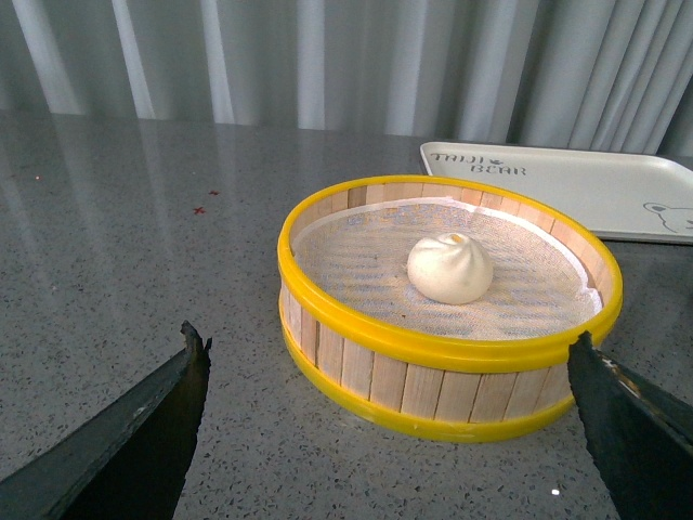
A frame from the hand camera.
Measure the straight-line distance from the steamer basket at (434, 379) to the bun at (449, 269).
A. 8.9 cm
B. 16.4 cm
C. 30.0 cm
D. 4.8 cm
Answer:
A
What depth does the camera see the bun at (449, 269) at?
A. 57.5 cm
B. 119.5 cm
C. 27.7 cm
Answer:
C
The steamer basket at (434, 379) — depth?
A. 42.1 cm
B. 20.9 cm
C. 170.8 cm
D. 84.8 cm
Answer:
B
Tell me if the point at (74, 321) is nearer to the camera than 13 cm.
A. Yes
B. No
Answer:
B
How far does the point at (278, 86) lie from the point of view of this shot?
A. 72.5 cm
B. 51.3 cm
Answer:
A
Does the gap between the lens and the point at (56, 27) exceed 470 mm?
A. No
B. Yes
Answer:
B
